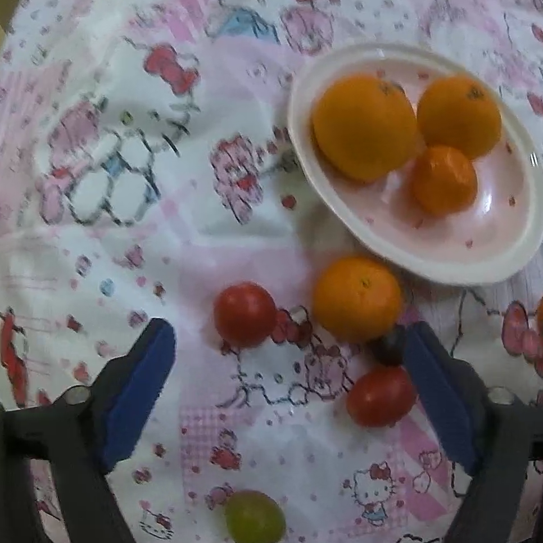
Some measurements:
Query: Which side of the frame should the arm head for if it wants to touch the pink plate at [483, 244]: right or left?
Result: right
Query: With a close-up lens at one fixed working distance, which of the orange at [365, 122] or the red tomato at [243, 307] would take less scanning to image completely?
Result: the red tomato
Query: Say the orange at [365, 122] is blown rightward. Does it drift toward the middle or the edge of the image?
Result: the edge
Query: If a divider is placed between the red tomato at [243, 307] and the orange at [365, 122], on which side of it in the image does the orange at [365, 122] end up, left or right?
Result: right
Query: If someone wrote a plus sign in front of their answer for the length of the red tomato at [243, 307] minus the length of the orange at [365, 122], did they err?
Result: yes
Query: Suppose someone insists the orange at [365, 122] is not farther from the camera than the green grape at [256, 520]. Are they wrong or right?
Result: wrong
